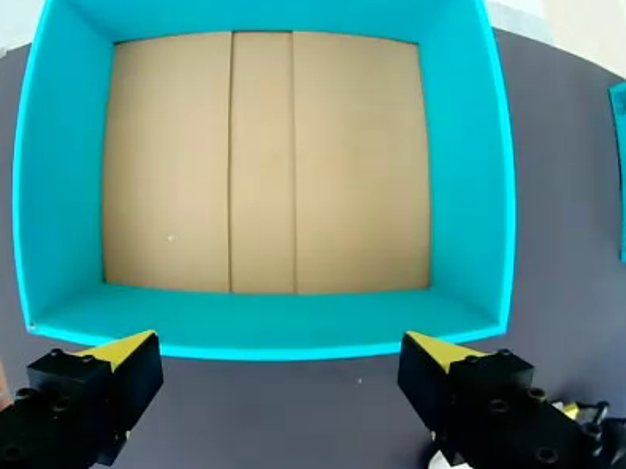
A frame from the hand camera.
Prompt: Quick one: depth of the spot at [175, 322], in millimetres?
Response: 238

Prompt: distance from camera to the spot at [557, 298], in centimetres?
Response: 38.4

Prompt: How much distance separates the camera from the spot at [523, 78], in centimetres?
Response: 35.4

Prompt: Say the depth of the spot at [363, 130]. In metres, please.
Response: 0.333

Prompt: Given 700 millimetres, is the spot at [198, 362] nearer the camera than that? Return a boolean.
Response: True

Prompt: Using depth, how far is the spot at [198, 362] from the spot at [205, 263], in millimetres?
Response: 115

